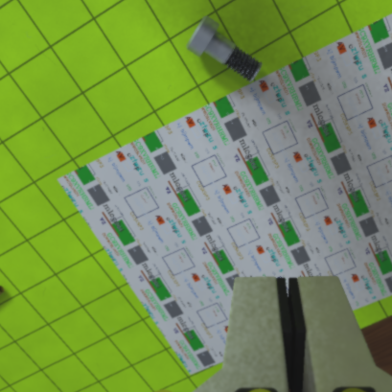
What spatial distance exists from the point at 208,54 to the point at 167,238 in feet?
0.48

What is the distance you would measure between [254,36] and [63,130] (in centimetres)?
15.2

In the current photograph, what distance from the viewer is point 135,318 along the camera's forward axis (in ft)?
1.51

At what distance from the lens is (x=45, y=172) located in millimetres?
413

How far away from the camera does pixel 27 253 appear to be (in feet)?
1.45

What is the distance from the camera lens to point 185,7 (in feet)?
1.17

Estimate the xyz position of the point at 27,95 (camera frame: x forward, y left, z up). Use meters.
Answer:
(0.390, 0.118, 0.071)

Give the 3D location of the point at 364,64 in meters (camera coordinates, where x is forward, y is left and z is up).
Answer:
(0.361, -0.116, 0.090)

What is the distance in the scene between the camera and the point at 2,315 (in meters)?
0.47

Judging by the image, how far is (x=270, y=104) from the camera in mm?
378

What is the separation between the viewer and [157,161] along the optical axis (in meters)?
0.40

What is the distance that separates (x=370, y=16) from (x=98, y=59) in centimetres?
18.5

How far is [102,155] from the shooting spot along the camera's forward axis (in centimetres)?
40.4

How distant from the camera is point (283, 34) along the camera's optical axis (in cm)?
35.8

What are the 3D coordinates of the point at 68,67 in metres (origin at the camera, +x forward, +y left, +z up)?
(0.379, 0.087, 0.089)
